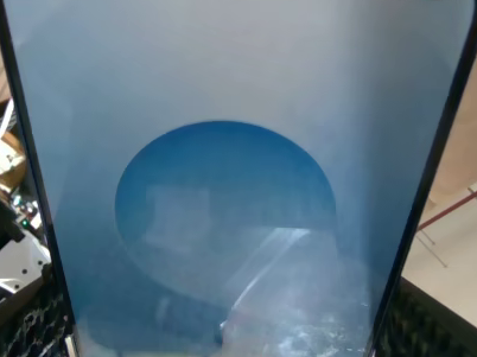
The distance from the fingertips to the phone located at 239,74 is 56 mm.
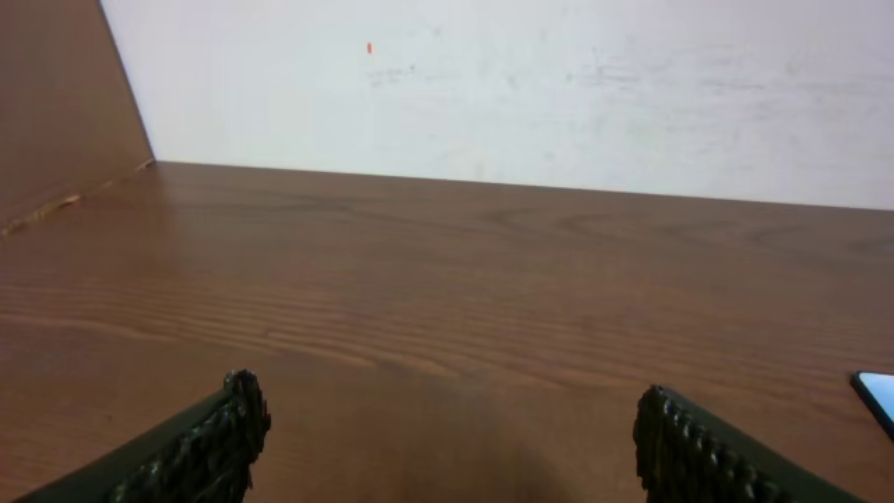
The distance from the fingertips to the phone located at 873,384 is 366 mm.
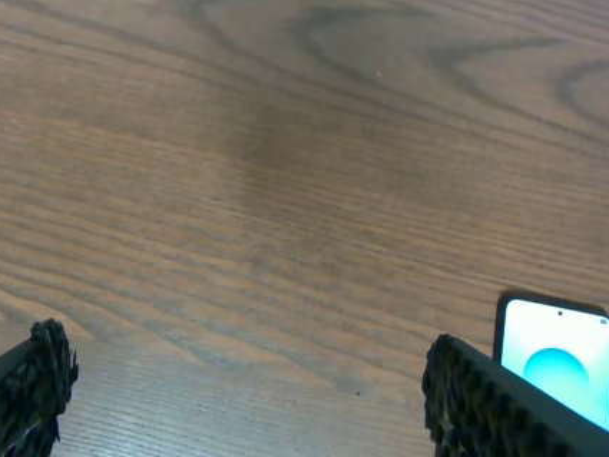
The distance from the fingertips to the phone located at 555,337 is 292 mm.
